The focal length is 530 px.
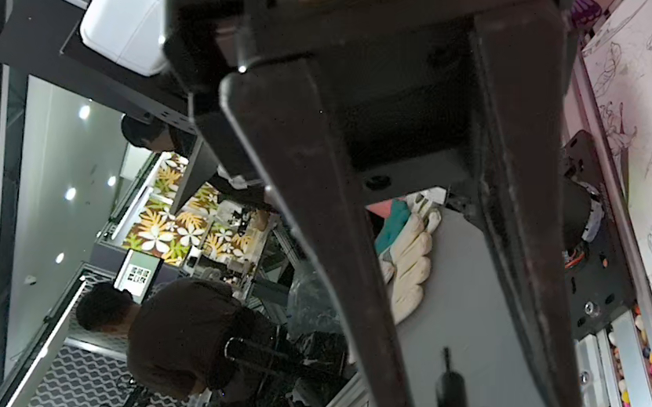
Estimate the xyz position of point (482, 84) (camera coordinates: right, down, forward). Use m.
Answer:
(0.033, -0.024, 0.107)

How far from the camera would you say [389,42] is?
0.370 ft

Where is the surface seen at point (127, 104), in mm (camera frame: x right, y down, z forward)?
(-142, -72, 444)

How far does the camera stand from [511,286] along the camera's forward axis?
4.43 inches

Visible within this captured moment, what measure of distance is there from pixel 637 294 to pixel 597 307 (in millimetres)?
35

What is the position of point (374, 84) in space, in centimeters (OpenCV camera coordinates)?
(1.2, -2.6, 12.4)

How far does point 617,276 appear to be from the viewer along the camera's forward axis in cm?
39.0

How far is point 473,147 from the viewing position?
14.4cm

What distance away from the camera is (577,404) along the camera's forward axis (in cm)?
9.8

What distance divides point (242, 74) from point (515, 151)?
5.8 centimetres

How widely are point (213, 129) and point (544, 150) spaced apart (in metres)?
0.079

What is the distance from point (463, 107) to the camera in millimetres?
143

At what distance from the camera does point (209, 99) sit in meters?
0.135

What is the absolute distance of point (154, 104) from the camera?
432 millimetres

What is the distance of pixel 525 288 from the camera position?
10.3 centimetres
